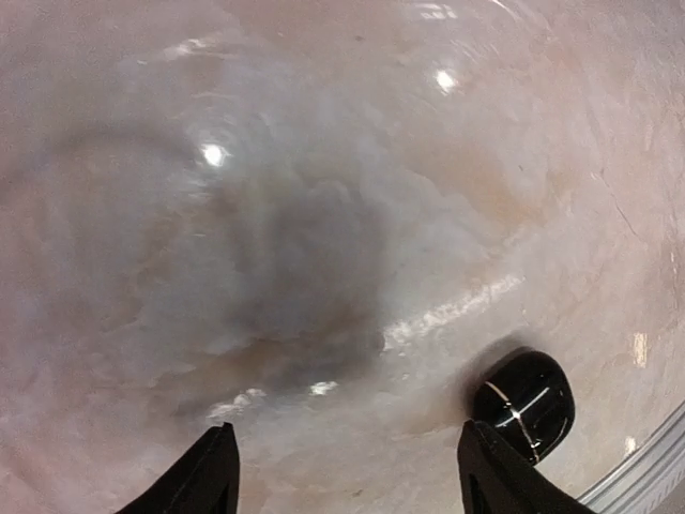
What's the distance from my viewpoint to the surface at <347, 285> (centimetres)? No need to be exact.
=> Approximately 13 centimetres
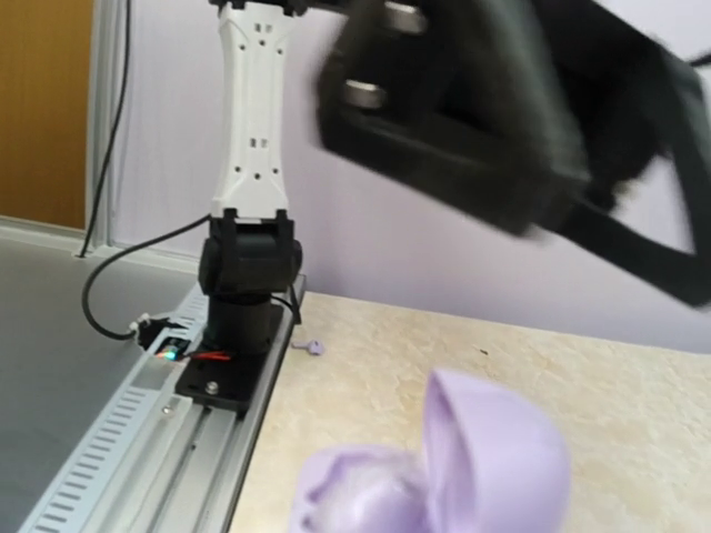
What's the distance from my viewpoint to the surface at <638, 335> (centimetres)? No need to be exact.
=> Approximately 79 centimetres
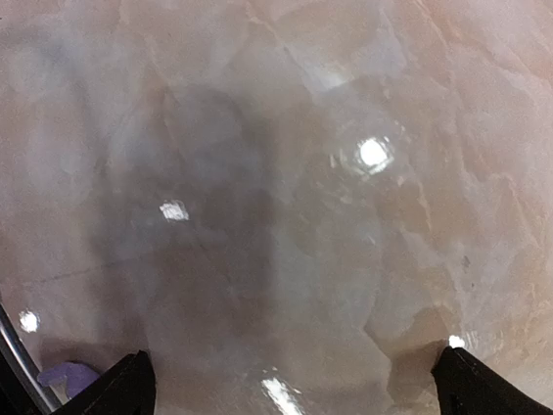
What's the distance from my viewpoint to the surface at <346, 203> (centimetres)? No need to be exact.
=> Approximately 8 centimetres
